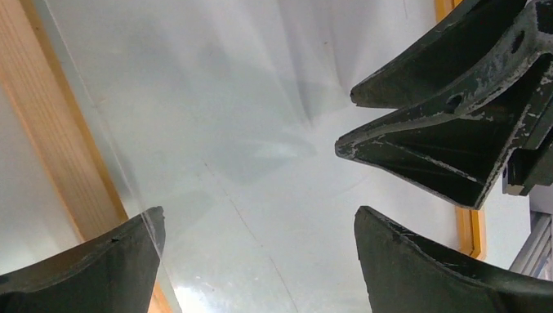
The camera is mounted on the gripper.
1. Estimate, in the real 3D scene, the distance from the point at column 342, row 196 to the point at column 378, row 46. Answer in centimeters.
11.2 cm
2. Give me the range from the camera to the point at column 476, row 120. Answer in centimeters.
15.8 cm
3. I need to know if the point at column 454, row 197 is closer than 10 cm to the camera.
no
